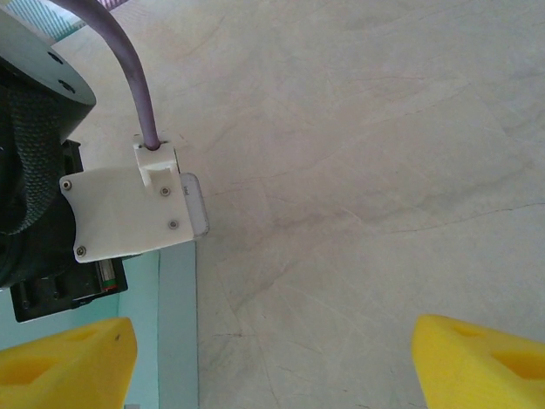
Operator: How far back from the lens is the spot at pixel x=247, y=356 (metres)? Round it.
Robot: 0.23 m.
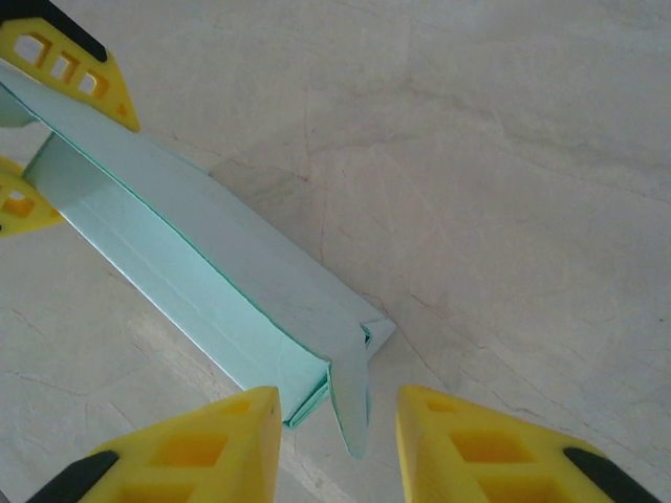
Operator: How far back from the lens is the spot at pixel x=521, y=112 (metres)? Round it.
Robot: 0.23 m.
